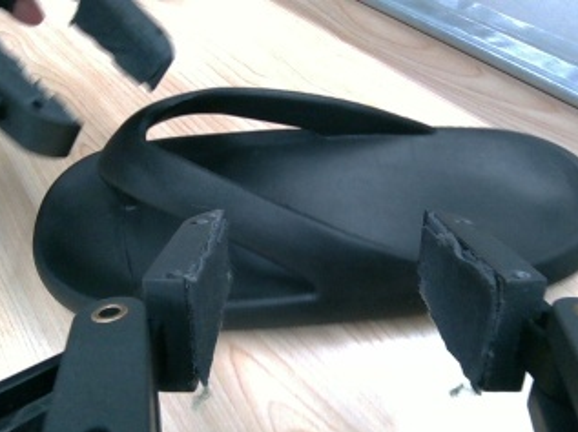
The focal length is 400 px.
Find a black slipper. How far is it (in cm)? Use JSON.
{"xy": [323, 188], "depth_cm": 19.5}
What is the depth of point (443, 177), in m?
0.189
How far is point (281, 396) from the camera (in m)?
0.171
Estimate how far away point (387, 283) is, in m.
0.159
